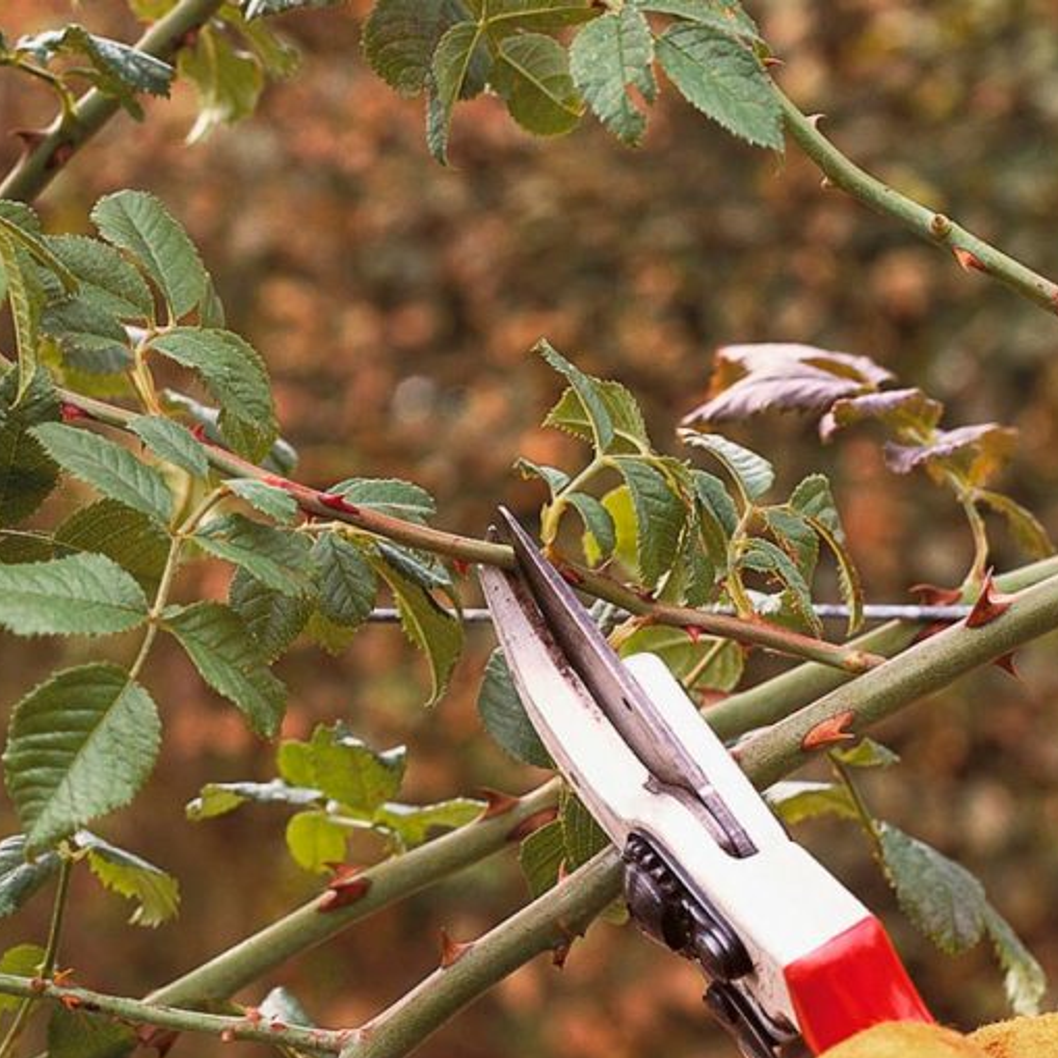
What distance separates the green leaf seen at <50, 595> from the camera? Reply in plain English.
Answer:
I'd say 0.476m.
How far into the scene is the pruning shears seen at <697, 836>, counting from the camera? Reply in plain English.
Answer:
Somewhere near 0.496m.
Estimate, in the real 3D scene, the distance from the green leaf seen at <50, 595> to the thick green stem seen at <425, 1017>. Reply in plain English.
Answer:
Around 0.109m.
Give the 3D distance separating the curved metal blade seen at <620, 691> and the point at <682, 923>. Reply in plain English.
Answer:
approx 0.044m
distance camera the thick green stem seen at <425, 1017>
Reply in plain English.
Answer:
0.528m or so.
